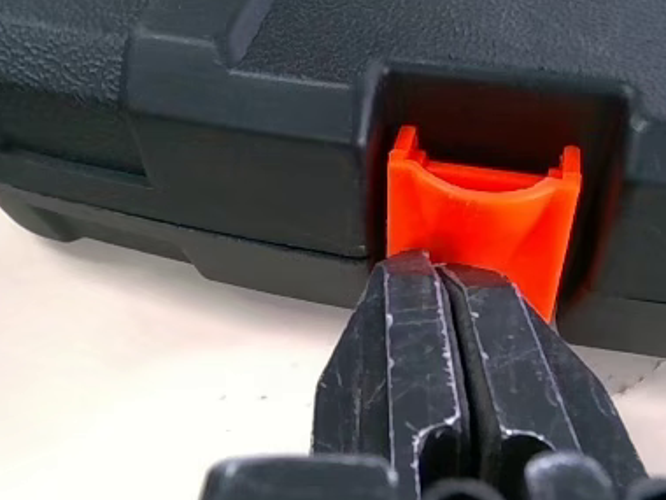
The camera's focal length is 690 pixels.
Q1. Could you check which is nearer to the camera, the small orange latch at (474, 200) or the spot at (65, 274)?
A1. The small orange latch at (474, 200)

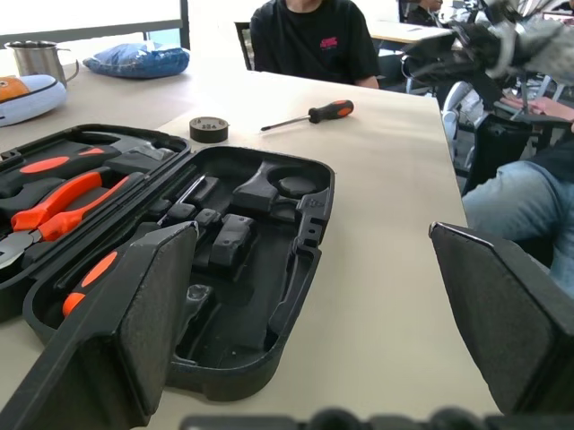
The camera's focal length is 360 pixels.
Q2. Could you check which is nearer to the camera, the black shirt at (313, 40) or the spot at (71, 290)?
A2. The spot at (71, 290)

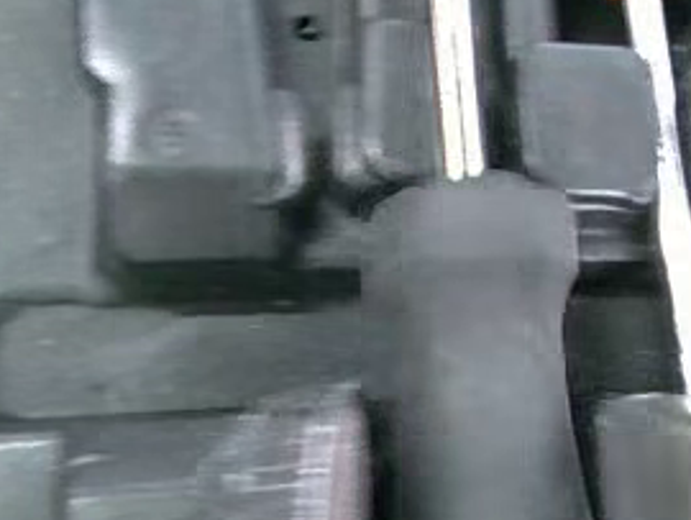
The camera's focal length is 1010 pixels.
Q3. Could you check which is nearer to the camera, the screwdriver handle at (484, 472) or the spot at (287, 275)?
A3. The screwdriver handle at (484, 472)

